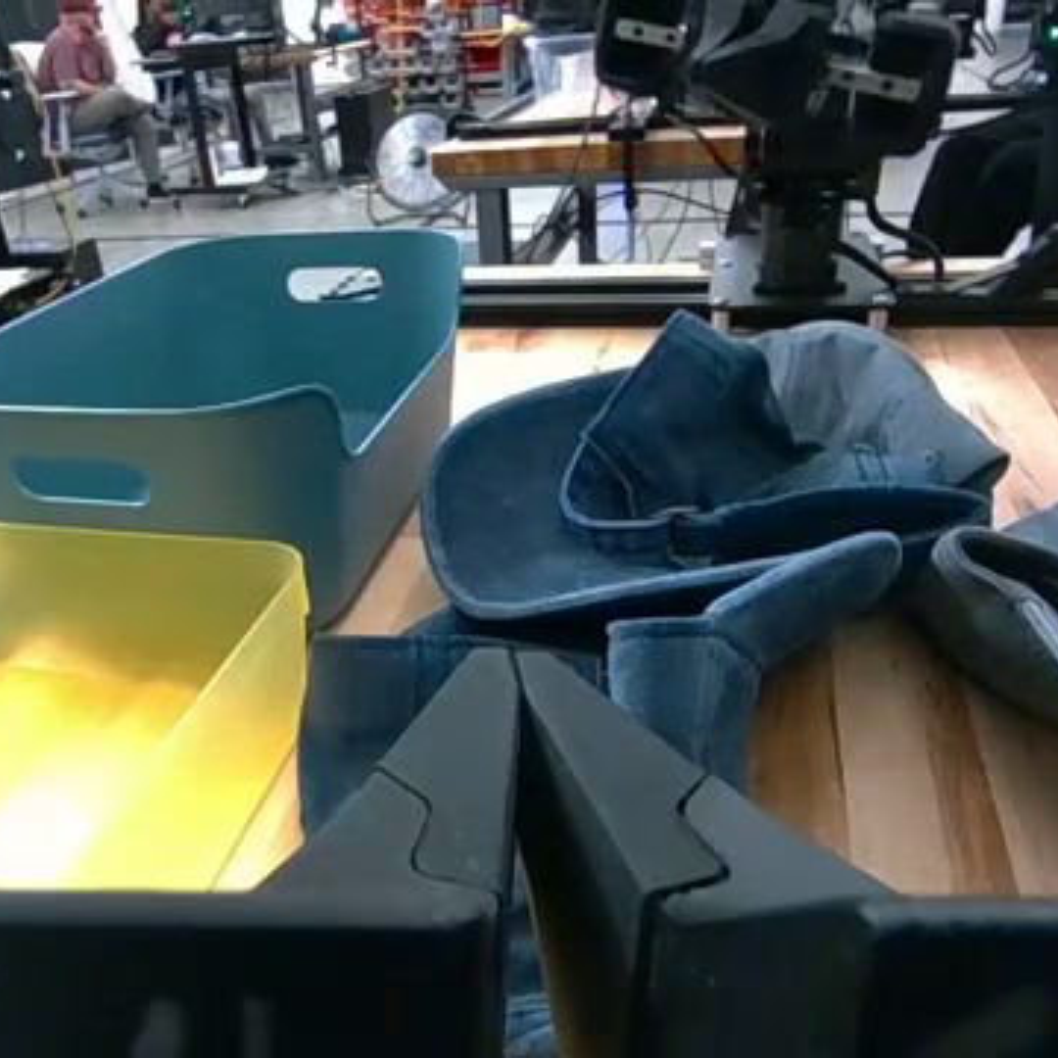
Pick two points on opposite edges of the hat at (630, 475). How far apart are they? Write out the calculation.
Physical size ≈ 23.7 cm
Opposite edges: (423, 522), (945, 404)
Apparent size = √((945 − 423)² + (522 − 404)²) = 535 px
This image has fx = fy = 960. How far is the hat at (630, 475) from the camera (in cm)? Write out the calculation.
Depth = focal length × physical size / apparent size = 960 × 23.7 / 535 = 42.5 cm
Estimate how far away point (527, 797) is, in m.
0.087
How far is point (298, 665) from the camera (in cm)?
35.3
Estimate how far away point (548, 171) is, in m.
1.696
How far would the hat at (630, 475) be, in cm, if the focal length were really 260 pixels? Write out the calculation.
Depth = focal length × physical size / apparent size = 260 × 23.7 / 535 = 11.5 cm
